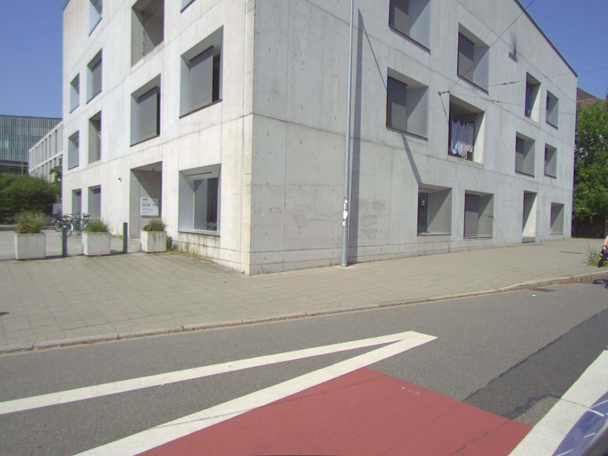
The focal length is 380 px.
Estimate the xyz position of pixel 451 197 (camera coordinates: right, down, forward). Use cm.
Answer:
(624, -124, 1608)

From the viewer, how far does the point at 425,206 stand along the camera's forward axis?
677 inches

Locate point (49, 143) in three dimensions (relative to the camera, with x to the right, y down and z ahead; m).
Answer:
(-38.27, -12.22, 56.00)

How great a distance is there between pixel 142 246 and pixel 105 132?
32.1 ft

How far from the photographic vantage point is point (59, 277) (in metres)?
7.79

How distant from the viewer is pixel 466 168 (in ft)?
55.2

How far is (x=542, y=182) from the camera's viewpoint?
941 inches

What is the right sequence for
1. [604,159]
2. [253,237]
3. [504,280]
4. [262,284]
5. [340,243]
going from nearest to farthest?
[262,284] < [253,237] < [504,280] < [340,243] < [604,159]

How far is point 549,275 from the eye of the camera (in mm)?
10715

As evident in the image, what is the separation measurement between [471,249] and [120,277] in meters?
14.7

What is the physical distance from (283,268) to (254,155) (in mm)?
2894

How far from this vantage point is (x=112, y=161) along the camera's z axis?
57.8 ft

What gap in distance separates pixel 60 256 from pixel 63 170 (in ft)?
64.6

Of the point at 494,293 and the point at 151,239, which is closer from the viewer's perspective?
the point at 494,293

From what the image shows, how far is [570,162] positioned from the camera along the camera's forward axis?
2819 cm

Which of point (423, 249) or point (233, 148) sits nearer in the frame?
point (233, 148)

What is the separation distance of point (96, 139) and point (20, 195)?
1183cm

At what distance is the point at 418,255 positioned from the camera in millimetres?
14350

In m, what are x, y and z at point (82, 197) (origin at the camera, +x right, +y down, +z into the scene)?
(-13.13, -1.73, 22.10)

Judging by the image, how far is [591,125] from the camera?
31.2 meters

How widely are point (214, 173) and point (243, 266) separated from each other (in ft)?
10.6

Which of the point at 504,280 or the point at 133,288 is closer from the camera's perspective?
the point at 133,288

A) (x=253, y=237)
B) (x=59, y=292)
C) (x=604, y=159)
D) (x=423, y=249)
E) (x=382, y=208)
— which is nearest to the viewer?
(x=59, y=292)
